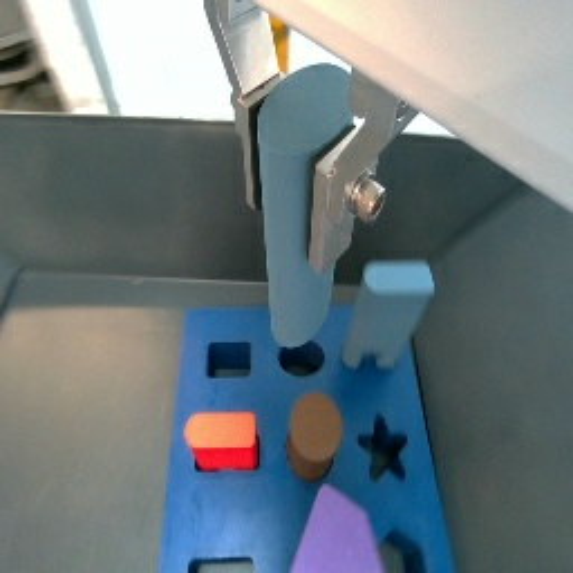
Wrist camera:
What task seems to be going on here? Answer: Fitting shaped blocks into matching holes
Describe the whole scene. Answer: A metal gripper holds a blue-grey cylinder above a blue board with shaped holes, which lies in a grey bin. A red block and a brown cylinder sit in the board, with a light blue block standing toward the back and a purple piece near the front. Some of the holes, including a star-shaped one, are empty.
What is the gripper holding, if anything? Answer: It is holding a blue-grey cylinder upright between its metal jaws.
depth from camera for the point at (202,303) Answer: 42.6 cm
How much farther away does the board located at (269,395) sit than the brown cylinder located at (312,433)? Answer: 6.4 cm
Estimate depth: the point at (549,433). Answer: 28.6 cm
